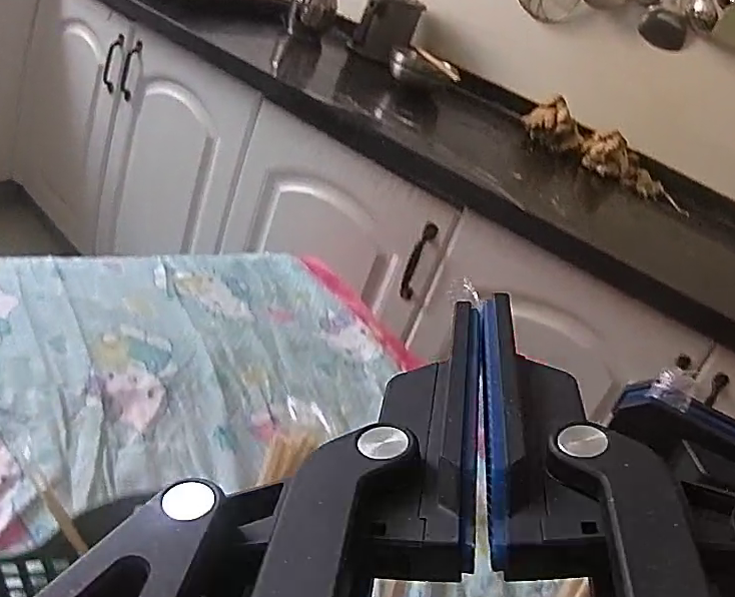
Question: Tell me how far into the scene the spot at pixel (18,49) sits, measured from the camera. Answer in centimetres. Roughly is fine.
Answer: 131 centimetres

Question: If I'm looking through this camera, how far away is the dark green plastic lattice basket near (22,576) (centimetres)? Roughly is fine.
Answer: 26 centimetres

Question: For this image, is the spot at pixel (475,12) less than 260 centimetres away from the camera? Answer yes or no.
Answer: yes

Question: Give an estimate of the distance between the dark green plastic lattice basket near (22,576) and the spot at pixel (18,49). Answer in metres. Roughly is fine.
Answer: 1.47 metres

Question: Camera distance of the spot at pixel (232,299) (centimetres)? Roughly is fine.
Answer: 70 centimetres

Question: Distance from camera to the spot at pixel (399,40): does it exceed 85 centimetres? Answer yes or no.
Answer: yes

